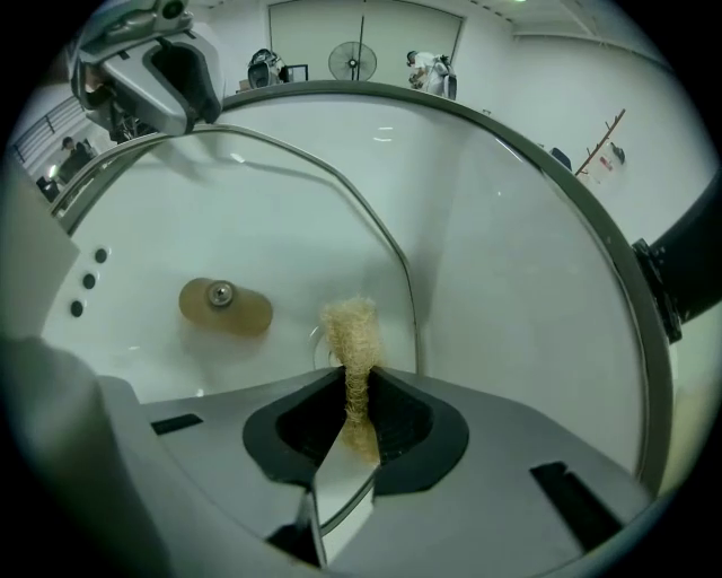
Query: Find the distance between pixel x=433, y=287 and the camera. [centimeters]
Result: Looks like 14.2 centimeters.
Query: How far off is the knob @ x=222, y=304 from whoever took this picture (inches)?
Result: It's about 3.6 inches away.
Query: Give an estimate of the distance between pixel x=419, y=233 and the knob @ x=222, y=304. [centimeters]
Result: It comes to 17.9 centimeters.
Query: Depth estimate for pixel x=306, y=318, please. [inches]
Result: Roughly 5.8 inches from the viewpoint.
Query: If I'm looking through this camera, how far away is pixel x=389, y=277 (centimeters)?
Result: Looks like 17.1 centimeters.
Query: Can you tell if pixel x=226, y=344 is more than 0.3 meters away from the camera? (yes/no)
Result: No
